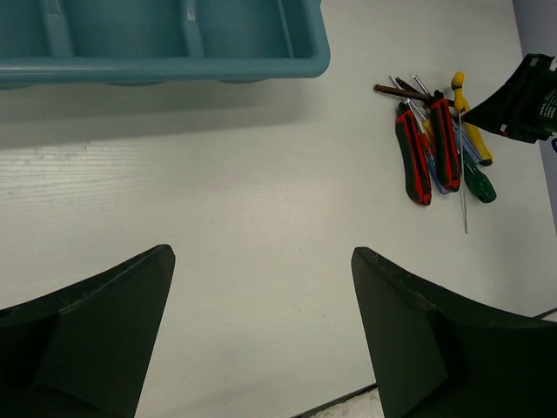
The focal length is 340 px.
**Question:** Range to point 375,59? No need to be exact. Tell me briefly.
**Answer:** 516 mm or so.

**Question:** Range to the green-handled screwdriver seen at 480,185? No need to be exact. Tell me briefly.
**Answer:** 553 mm or so.

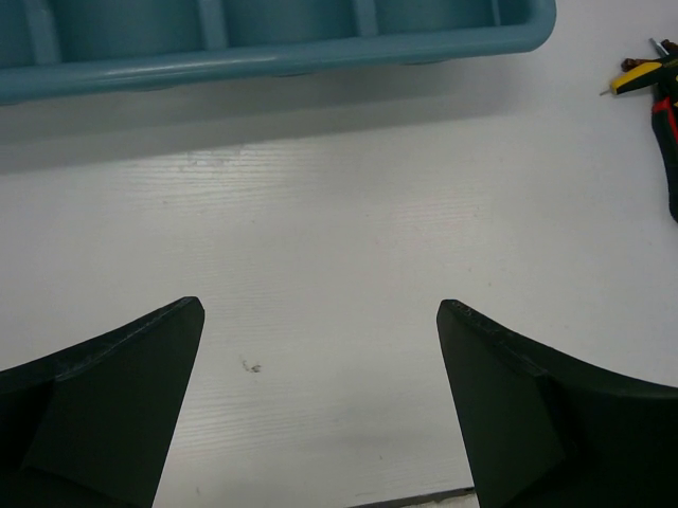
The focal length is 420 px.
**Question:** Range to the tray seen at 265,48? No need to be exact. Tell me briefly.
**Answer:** 280 mm or so.

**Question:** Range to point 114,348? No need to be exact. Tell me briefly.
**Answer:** 95 mm or so.

